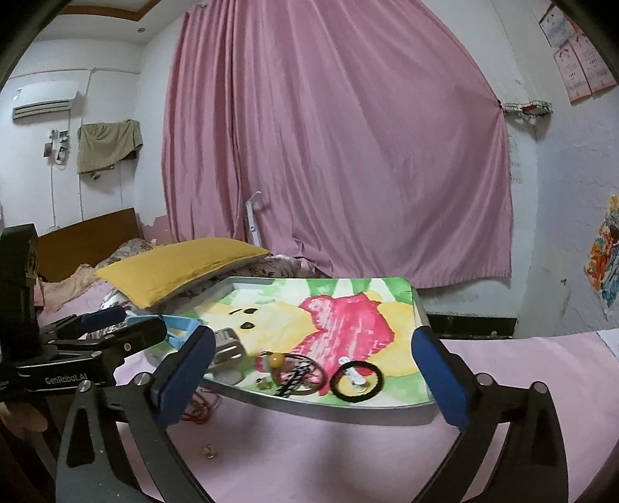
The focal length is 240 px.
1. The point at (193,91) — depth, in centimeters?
128.7 centimeters, roughly.
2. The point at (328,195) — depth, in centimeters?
129.0 centimeters, roughly.
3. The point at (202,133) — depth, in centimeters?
142.5 centimeters, roughly.
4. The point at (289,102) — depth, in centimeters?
116.1 centimeters, roughly.
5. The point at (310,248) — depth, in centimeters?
144.5 centimeters, roughly.
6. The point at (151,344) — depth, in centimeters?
12.3 centimeters, roughly.
